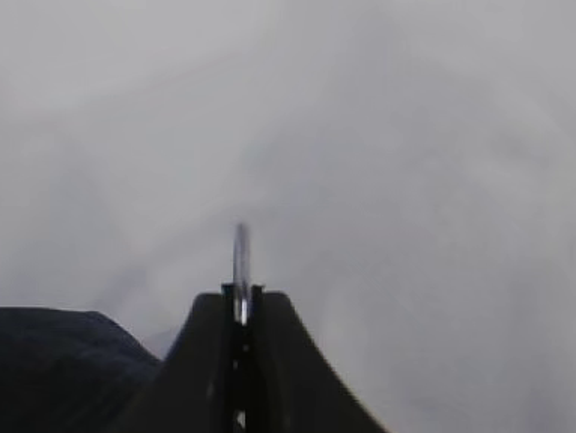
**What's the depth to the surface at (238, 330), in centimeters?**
The surface at (238, 330) sits about 10.4 centimeters away.

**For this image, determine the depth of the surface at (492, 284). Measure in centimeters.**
Roughly 31.3 centimeters.

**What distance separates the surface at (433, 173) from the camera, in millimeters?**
Maybe 333 millimeters.

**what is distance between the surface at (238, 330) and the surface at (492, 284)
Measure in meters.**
It comes to 0.228 meters.

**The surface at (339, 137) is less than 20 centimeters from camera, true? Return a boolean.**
false

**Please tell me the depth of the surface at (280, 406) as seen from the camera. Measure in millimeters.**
Approximately 85 millimeters.

